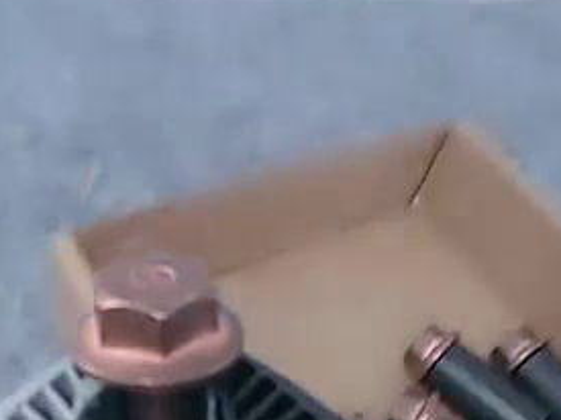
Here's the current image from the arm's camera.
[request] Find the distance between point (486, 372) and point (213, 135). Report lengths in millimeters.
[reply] 149 mm
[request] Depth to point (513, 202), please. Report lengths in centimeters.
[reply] 31.6 cm
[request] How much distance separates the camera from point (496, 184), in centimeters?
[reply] 31.9 cm
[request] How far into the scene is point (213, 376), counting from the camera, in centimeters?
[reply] 11.0 cm
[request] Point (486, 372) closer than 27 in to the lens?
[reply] yes
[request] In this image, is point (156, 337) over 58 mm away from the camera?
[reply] yes
